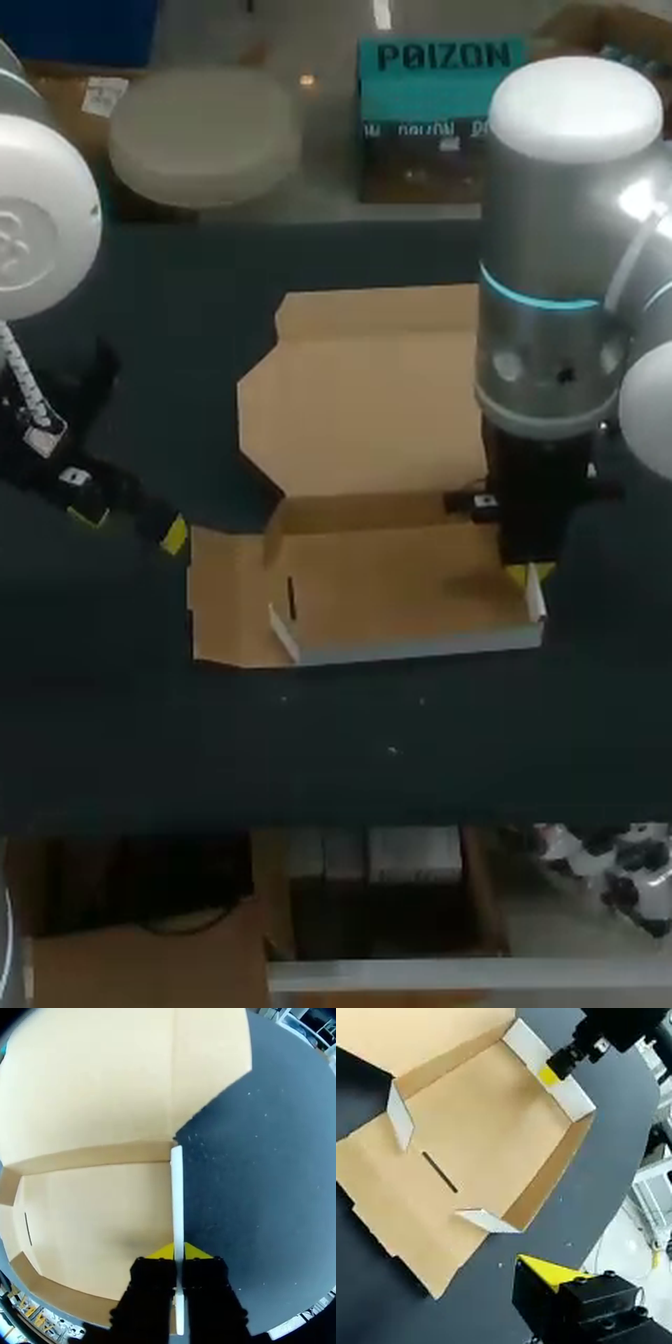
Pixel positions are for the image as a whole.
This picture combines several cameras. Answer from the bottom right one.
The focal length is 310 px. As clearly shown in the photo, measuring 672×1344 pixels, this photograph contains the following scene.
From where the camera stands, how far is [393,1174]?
228mm

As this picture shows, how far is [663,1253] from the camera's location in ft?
6.749

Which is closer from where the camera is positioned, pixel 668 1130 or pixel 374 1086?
pixel 374 1086

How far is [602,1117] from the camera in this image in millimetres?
436

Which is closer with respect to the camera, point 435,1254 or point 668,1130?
point 435,1254

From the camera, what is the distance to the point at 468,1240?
25.1 cm

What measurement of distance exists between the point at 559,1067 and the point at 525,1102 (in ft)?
0.182

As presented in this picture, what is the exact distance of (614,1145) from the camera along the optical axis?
0.434 m

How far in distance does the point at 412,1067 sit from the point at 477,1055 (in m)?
0.121

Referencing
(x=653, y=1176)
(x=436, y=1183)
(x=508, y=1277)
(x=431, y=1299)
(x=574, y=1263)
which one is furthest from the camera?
(x=653, y=1176)

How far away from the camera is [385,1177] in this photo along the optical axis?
0.222 meters

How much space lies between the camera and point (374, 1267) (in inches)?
8.02

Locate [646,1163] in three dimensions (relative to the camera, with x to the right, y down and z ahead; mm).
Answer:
(863, -58, 1717)

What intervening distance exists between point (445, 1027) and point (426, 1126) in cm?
8.7

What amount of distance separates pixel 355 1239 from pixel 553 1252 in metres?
0.194

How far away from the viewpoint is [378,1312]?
196mm

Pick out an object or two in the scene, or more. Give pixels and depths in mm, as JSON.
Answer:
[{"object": "box", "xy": [465, 1130], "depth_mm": 280}]

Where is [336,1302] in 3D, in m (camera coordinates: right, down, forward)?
(-0.109, 0.092, 0.180)
